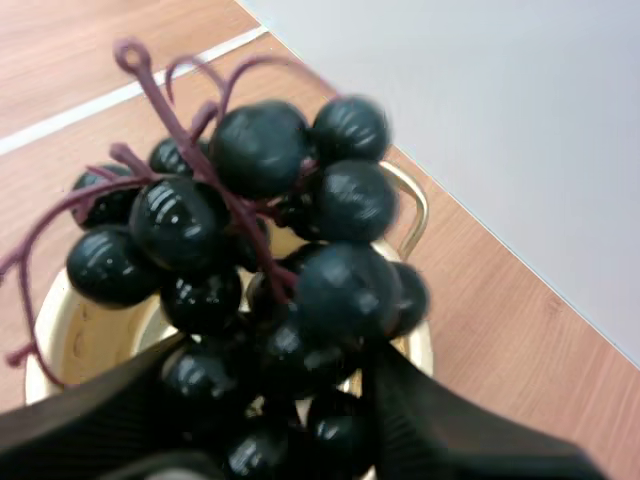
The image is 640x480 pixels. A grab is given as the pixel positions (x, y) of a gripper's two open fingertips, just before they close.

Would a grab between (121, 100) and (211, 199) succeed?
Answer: Yes

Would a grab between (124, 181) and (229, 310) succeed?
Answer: No

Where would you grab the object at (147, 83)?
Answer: [[124, 162], [199, 136]]

